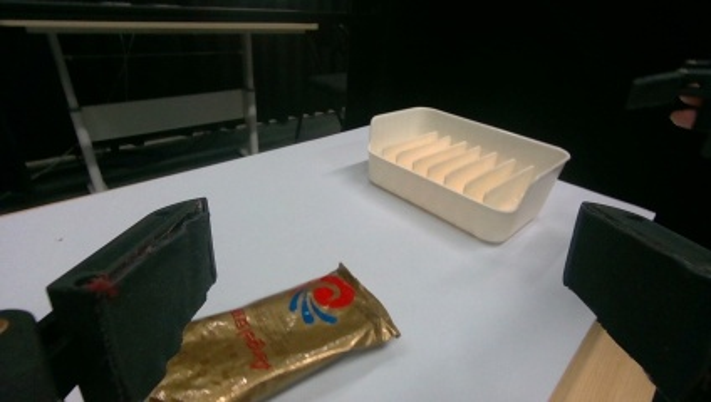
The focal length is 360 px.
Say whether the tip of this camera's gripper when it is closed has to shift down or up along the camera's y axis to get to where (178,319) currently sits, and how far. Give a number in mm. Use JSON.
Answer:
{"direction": "down", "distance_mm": 17}

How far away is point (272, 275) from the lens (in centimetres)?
34.4

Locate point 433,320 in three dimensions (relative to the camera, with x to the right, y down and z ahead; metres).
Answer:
(0.069, 0.103, 0.312)

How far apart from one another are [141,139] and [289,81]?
3.148 ft

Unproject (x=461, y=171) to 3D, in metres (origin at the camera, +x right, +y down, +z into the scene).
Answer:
(0.132, -0.035, 0.442)

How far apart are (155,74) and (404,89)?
1.15 m

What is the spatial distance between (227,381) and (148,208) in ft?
0.92

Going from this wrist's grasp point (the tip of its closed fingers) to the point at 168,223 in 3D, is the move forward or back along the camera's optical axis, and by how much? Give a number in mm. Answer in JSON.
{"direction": "back", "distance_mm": 41}

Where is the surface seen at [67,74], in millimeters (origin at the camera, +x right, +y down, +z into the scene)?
(-1054, -466, 1327)

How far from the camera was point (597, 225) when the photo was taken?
0.08 m

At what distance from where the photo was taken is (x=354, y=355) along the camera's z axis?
0.903ft

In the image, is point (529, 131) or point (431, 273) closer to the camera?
point (431, 273)

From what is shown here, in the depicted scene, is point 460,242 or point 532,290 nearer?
point 532,290

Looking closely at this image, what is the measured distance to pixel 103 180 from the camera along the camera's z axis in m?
1.65

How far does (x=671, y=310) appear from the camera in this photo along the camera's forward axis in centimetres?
6.3

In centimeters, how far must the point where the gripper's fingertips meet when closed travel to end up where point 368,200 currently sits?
37.4

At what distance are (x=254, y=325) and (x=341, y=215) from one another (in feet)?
0.68

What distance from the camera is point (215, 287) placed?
32.5cm

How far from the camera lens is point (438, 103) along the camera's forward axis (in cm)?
124.7

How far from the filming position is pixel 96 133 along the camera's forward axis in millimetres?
1482

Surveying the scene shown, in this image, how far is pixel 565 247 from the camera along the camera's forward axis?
1.403ft

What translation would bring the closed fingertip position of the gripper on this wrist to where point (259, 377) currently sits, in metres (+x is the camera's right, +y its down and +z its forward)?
(-0.070, 0.104, 0.113)

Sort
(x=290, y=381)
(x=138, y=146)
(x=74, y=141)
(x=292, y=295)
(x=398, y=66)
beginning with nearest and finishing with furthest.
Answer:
(x=290, y=381) < (x=292, y=295) < (x=398, y=66) < (x=74, y=141) < (x=138, y=146)

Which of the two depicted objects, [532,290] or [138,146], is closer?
[532,290]

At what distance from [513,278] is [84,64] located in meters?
1.82

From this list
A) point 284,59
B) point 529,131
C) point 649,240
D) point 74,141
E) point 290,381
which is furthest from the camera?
point 284,59

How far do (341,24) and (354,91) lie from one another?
27.2 cm
